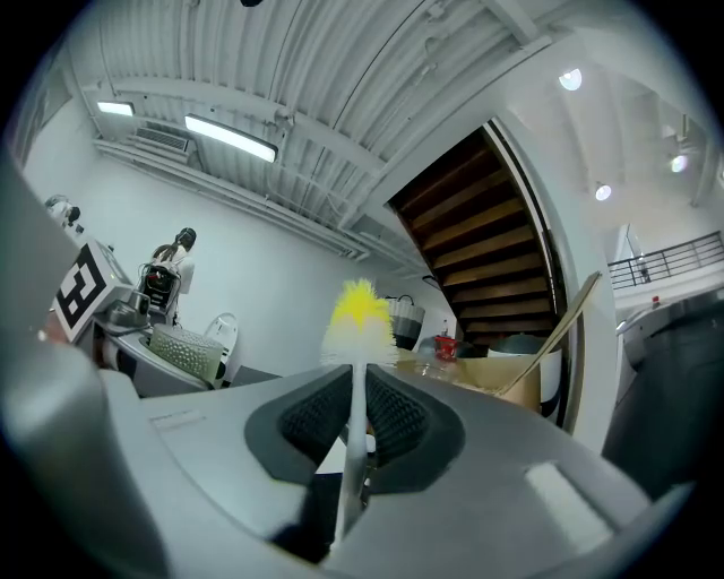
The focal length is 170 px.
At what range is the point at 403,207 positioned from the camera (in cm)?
186.4

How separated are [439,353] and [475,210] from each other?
4.641 feet

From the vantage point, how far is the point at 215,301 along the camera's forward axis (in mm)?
1855

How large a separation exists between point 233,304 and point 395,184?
8.074 ft

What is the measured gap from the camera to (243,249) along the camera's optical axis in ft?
7.125

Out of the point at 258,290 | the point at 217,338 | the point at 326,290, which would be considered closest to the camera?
the point at 217,338

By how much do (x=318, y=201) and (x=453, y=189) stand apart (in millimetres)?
1804

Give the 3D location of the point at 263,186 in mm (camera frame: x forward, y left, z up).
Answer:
(2162, 1493, 1472)

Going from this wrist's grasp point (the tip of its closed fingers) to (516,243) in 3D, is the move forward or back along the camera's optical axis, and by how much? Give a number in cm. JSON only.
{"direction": "forward", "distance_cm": 110.1}

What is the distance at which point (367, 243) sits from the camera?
2.537m

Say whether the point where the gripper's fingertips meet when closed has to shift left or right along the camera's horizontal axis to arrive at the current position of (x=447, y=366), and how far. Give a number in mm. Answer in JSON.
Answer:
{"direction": "right", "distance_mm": 401}

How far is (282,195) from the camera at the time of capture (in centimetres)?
230.2

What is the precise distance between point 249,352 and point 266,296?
2.587ft

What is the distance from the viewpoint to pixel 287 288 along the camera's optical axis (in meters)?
2.404

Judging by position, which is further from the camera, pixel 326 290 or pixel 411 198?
pixel 326 290

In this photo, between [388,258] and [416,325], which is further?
[388,258]

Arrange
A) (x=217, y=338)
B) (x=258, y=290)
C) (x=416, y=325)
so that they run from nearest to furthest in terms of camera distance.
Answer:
(x=416, y=325), (x=217, y=338), (x=258, y=290)

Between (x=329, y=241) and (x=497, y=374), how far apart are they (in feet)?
8.861

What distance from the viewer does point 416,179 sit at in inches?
64.56

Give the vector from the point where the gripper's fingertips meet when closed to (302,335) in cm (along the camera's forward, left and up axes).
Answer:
(224.8, 86.0, -69.5)

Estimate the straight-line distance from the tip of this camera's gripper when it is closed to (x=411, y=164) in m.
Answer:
1.750

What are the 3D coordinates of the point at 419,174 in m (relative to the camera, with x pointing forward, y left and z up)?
(1.530, -0.578, 1.114)

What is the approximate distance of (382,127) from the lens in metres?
1.247

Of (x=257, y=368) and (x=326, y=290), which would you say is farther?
(x=326, y=290)

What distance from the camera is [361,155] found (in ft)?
4.714

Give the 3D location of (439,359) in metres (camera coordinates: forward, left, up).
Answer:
(0.760, -0.378, -0.370)

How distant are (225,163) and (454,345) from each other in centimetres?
328.6
